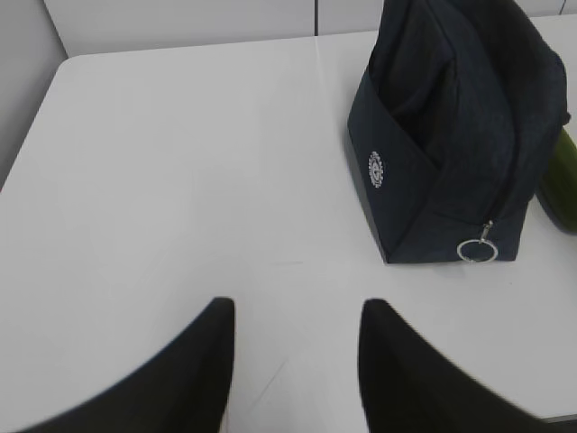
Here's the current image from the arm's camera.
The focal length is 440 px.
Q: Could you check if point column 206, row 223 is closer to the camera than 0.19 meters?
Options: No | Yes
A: No
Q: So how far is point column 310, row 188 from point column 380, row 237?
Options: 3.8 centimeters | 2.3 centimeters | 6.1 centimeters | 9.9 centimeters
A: 9.9 centimeters
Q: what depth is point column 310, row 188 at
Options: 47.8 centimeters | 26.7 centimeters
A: 47.8 centimeters
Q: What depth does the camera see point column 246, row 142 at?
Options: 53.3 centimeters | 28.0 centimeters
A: 53.3 centimeters
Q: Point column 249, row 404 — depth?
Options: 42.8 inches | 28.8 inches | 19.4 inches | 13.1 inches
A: 13.1 inches
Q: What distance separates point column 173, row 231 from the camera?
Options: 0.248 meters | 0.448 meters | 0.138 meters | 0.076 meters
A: 0.448 meters
